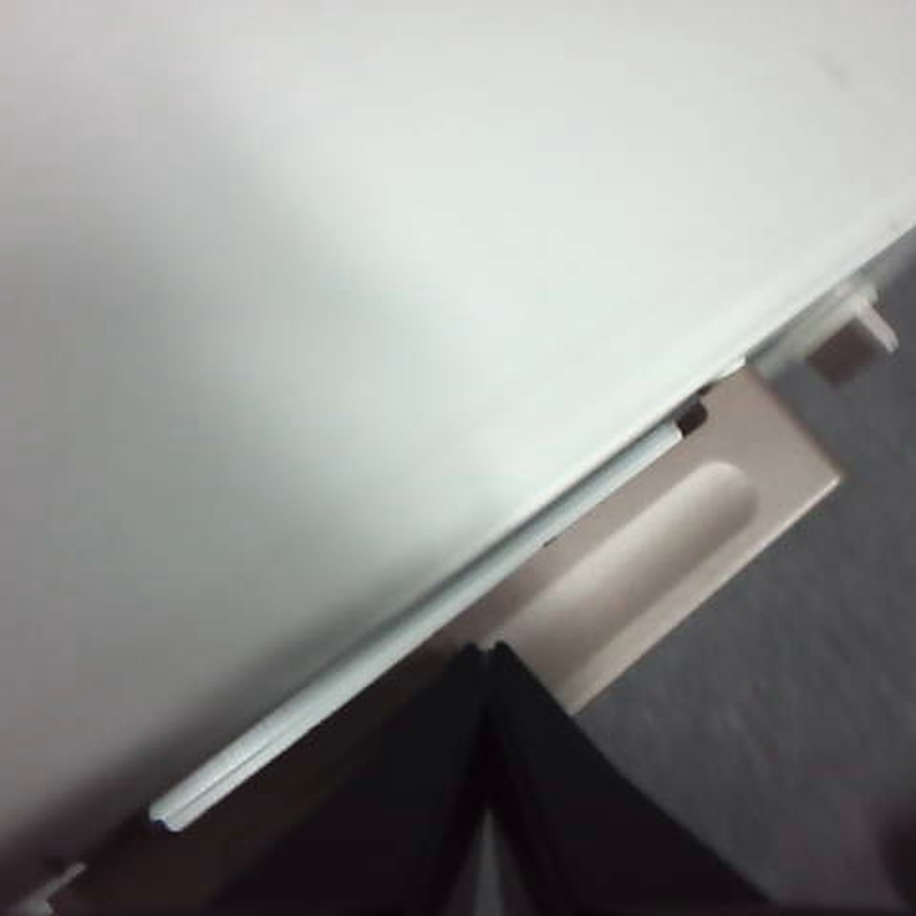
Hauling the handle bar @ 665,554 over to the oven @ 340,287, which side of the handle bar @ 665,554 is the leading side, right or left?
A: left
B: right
A
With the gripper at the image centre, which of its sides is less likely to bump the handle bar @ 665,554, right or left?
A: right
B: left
B
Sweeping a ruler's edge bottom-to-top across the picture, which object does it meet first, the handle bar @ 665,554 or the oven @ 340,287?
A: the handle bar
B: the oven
A
